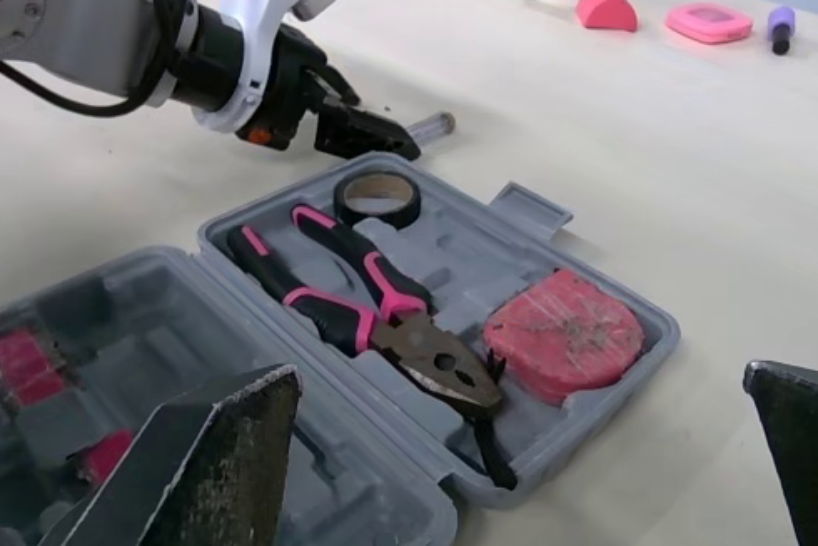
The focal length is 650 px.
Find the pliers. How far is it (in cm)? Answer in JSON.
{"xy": [424, 353], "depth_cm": 25.1}
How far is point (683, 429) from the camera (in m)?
0.24
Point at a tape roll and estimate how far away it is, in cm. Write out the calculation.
Pixel: (384, 196)
Opposite edges: (334, 195), (421, 201)
Apparent size = sqrt((421 - 334)^2 + (201 - 195)^2) = 87 px
Actual size ≈ 4.4 cm
Distance from the camera = focal length * actual size / apparent size = 650 * 4.4 / 87 = 32.9 cm
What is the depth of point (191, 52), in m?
0.31
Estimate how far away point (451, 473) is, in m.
0.21
